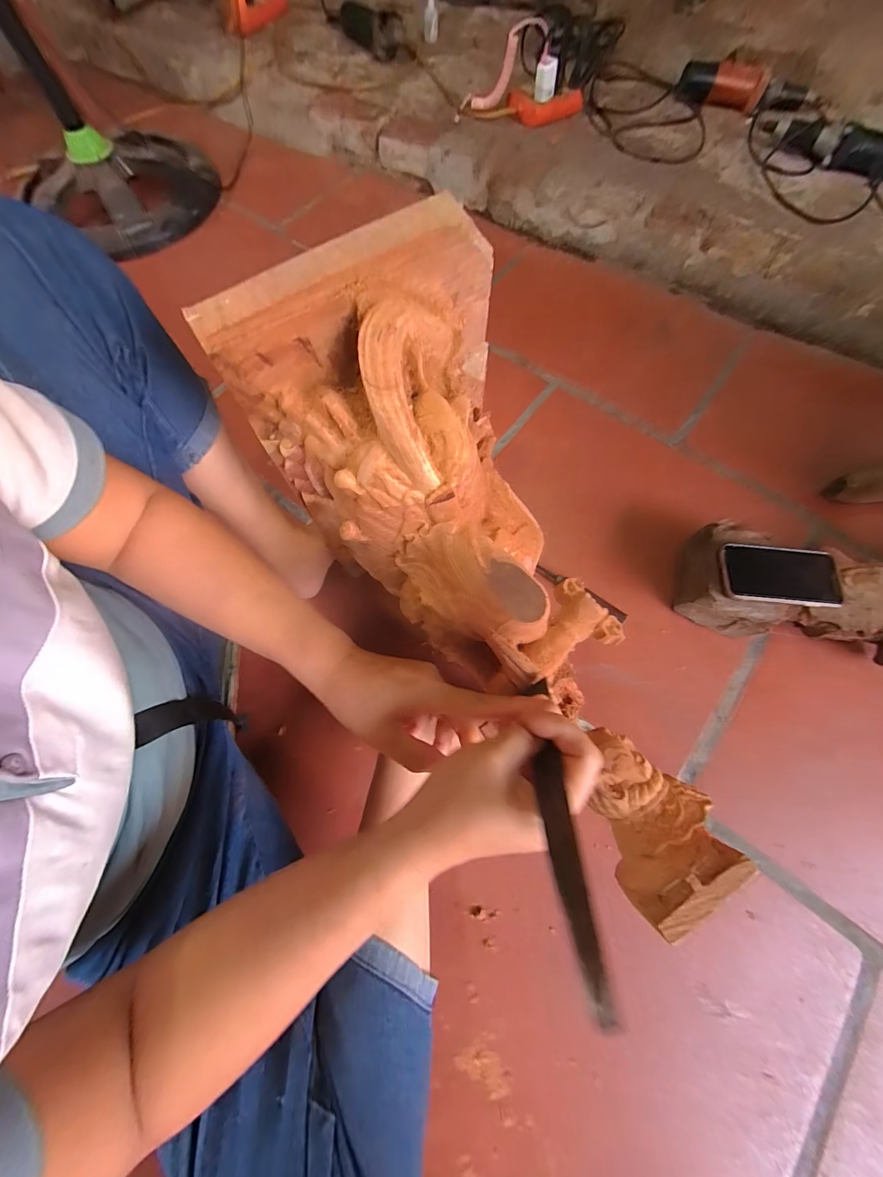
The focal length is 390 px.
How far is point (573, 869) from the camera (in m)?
0.200
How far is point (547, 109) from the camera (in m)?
0.922
